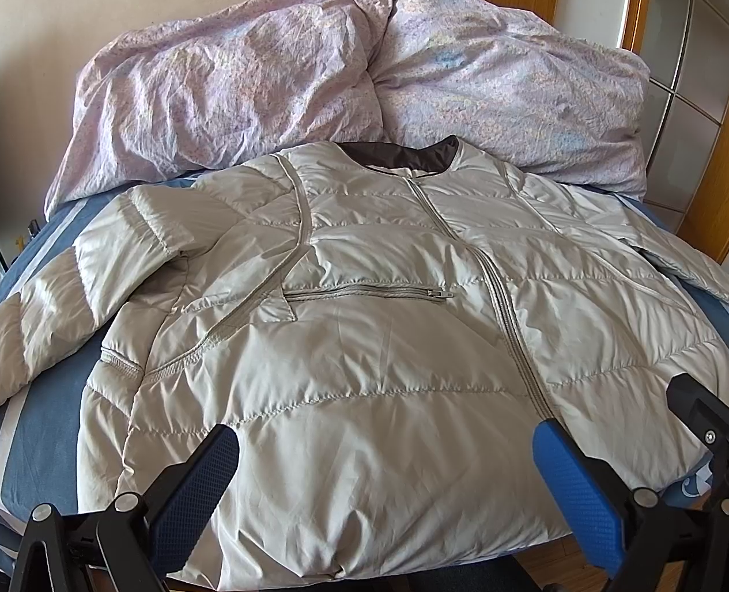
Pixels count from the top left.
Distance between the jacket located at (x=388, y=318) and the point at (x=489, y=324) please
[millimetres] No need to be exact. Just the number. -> 83
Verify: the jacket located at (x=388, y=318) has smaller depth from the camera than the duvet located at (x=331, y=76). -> Yep.
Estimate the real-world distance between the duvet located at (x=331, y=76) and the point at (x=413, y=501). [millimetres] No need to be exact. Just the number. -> 545
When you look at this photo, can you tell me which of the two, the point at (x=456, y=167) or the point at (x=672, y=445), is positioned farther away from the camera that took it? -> point at (x=456, y=167)
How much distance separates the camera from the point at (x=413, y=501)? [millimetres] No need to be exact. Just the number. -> 132
